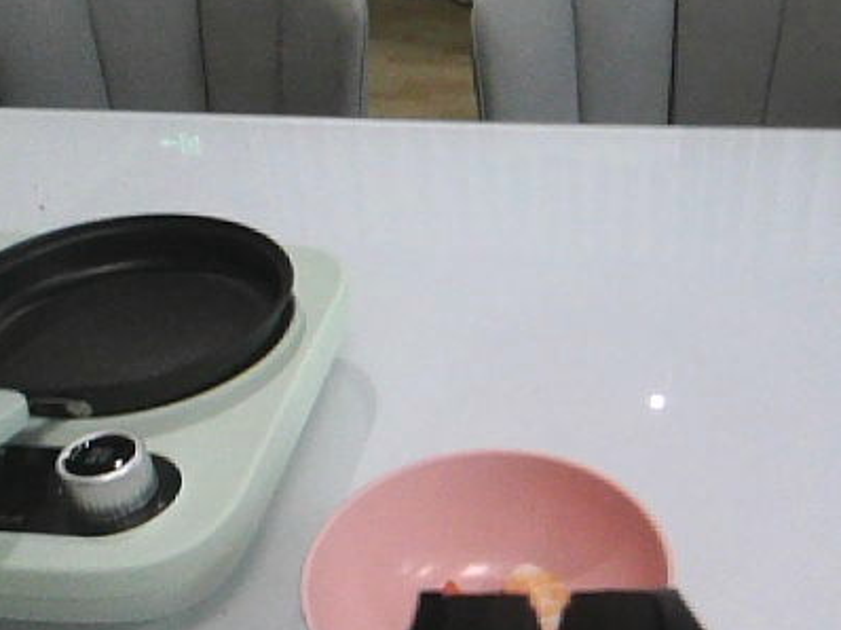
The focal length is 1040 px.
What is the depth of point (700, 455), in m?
0.509
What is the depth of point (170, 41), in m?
1.295
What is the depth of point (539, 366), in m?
0.572
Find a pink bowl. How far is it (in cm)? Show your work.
Pixel: (463, 519)
Edge pixels: (306, 614), (625, 492)
Size in the image = √((625 − 306)² + (614 − 492)²) = 342 px
Physical size ≈ 12.6 cm
Depth = focal length × physical size ÷ size in the image = 1040 × 12.6 ÷ 342 = 38.3 cm
